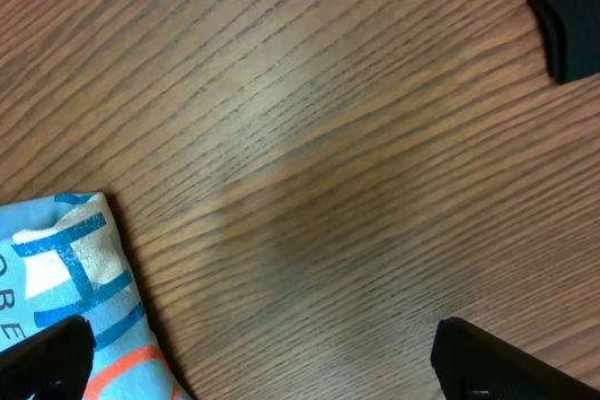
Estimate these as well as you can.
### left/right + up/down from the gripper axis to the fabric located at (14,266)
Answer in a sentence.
The in-plane displacement from the gripper axis to the fabric located at (14,266) amounts to 12.5 cm left and 3.3 cm down.

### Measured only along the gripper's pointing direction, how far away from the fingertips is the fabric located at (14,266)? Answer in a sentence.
For the fingertips to be even with the fabric located at (14,266), the arm must advance 7.9 cm.

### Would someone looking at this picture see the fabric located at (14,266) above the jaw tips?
Yes.

